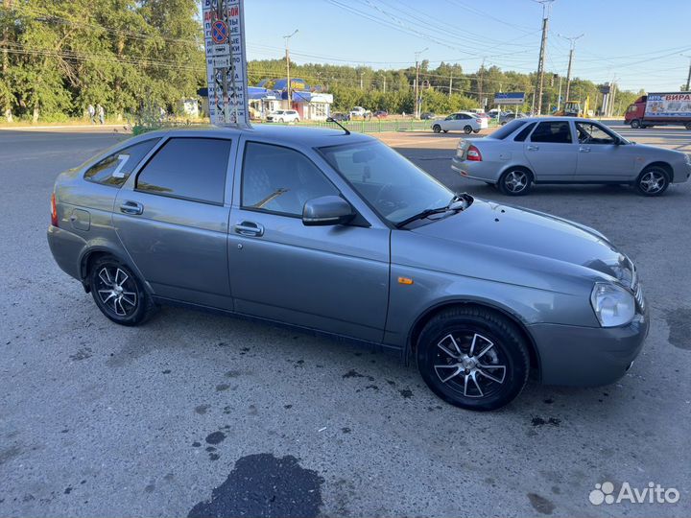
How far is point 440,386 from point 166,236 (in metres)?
2.26

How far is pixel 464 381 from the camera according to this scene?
10.2ft

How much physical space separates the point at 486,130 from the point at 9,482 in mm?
42879

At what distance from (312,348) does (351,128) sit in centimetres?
3224

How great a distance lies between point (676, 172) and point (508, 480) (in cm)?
1009

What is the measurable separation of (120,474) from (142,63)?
2341 inches

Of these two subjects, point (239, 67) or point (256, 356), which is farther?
point (239, 67)

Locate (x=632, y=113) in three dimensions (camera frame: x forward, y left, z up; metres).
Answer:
(46.16, -26.61, 13.46)

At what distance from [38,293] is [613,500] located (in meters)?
5.17

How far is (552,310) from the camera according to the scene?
109 inches

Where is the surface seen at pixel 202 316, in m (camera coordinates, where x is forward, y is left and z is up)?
(4.54, 1.31, -0.52)

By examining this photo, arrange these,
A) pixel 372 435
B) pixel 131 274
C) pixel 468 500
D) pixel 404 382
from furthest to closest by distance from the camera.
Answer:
pixel 131 274 → pixel 404 382 → pixel 372 435 → pixel 468 500

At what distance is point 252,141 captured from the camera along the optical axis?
3631 mm

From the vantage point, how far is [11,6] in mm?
43469

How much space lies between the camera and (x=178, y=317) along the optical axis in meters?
4.52

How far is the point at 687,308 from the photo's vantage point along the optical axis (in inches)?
183

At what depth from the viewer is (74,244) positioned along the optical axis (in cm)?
425

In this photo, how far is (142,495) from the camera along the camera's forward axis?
243 cm

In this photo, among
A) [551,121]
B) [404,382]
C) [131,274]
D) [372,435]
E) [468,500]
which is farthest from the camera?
[551,121]

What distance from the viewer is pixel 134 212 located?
388 cm

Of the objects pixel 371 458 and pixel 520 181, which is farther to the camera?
pixel 520 181

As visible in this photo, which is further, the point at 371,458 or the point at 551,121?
the point at 551,121

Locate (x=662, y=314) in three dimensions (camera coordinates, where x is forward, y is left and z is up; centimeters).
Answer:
(454, -289, -50)
